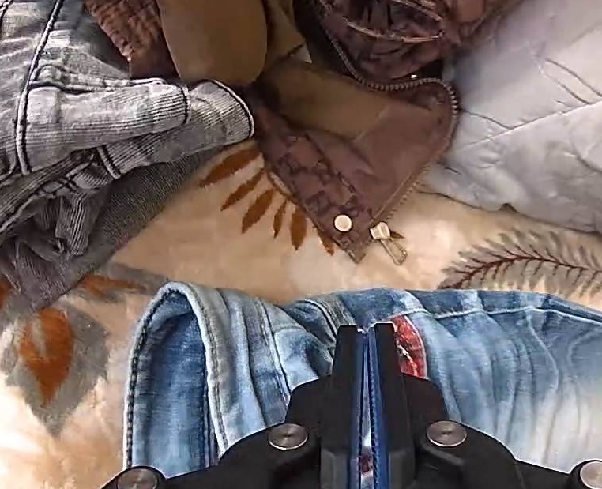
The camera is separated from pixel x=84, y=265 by 8 in.
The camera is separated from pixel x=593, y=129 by 10 in.
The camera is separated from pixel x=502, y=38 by 10 in.
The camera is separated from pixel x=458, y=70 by 10 in.
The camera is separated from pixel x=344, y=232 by 10 in.
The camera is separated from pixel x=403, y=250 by 11 in.
